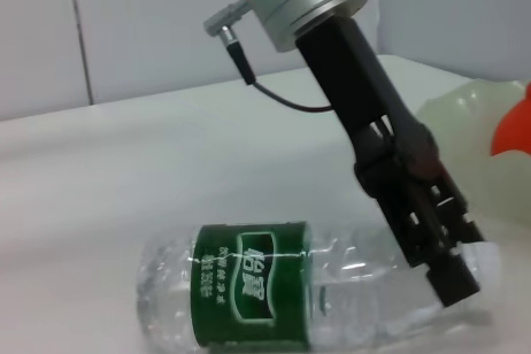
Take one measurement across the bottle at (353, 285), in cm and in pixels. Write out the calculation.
Physical size ≈ 17.7 cm
Endpoints: (138, 291), (499, 282)
Size in pixels = sqrt((499 - 138)^2 + (291 - 282)^2) = 361 px
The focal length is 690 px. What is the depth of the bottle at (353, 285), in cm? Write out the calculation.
Distance from the camera = focal length * physical size / size in pixels = 690 * 17.7 / 361 = 33.8 cm
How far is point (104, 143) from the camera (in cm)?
71.9
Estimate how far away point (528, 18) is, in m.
0.76
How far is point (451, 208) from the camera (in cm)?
34.0
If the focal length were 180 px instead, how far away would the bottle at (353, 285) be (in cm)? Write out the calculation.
Distance from the camera = focal length * physical size / size in pixels = 180 * 17.7 / 361 = 8.8 cm
